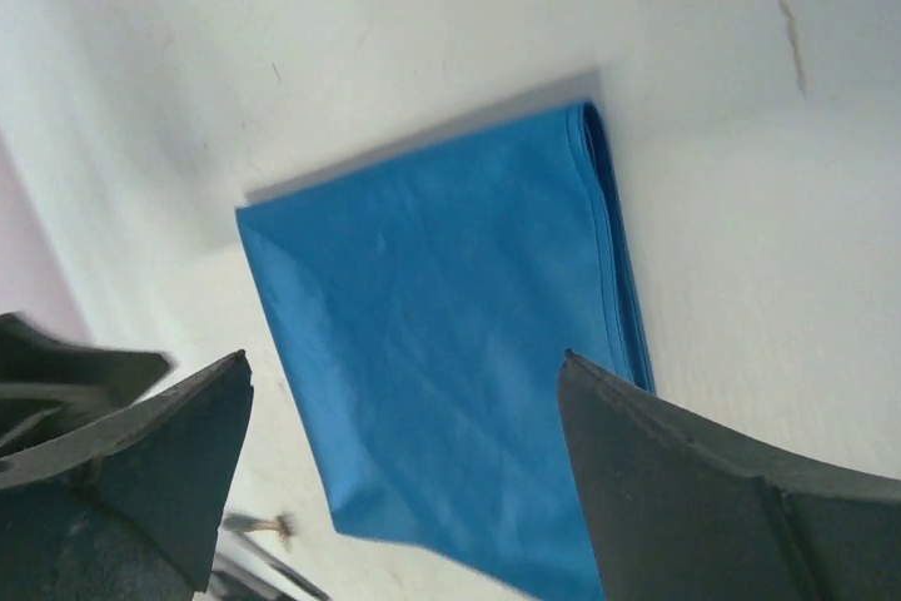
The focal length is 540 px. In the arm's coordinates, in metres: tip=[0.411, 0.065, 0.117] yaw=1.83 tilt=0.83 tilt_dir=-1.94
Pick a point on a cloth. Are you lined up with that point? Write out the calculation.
Cloth: at (438, 266)
Where the gripper would land if lowered vertically: (560, 266)
Error right in the image ≈ -0.064 m
Error up in the image ≈ -0.017 m
Image right, in the arm's axes = (cos(yaw), sin(yaw)) = (cos(1.83), sin(1.83)) = (-0.256, 0.967)
Image up, in the arm's axes = (-sin(yaw), cos(yaw)) = (-0.967, -0.256)
Move = error right × image right + error up × image up = -0.064 × (-0.256, 0.967) + (-0.017) × (-0.967, -0.256) = (0.033, -0.058) m
Goal = tip + move = (0.411, 0.065) + (0.033, -0.058) = (0.444, 0.007) m
Distance to move = √(0.033² + (-0.058)²) = 0.067 m
Lined up (within 0.02 m)? 0.067 ≥ 0.02, so no
